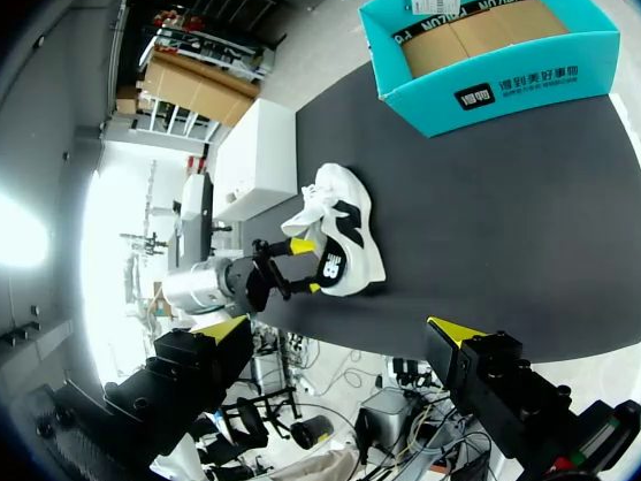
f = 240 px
farther from lens, the teal shoebox located at (512, 78) or the shoe located at (343, 241): The shoe.
more distant of pixel (155, 311) / pixel (349, 261): Pixel (155, 311).
farthest of pixel (219, 100) and pixel (348, 33): Pixel (219, 100).
more distant: pixel (449, 432) or pixel (282, 367): Pixel (282, 367).
sensor-to-pixel (452, 247) distance: 14.2 inches.
dist pixel (219, 100) to the teal shoebox located at (512, 78): 149.5 inches.
